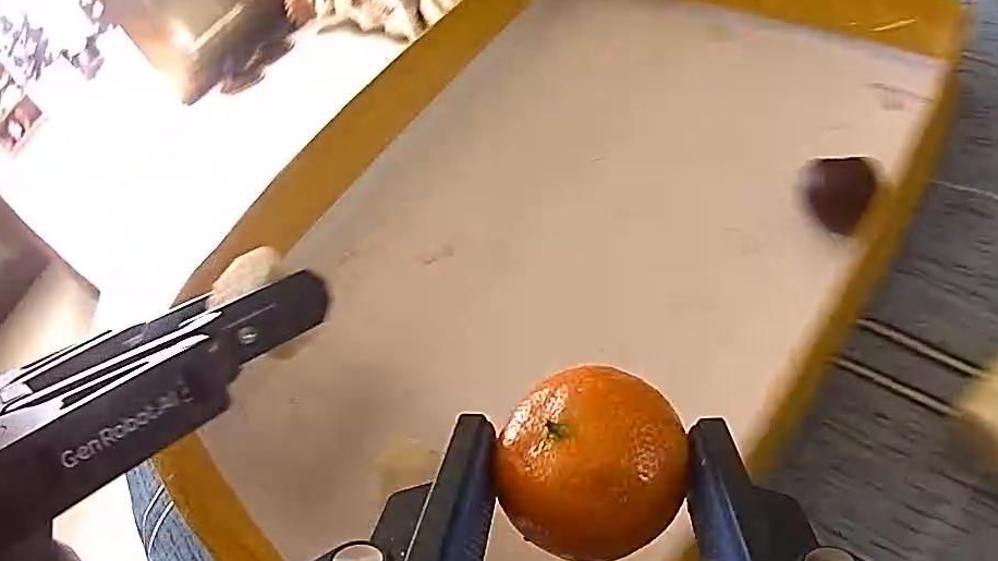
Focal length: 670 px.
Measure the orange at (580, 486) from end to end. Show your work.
Physical size: about 3.2 cm
Endpoints: (547, 550), (638, 379)
Size in pixels = sqrt((638 - 547)^2 + (550 - 379)^2) = 194 px
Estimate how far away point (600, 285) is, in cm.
24.0
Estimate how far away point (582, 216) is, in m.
0.261
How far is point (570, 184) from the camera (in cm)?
27.3
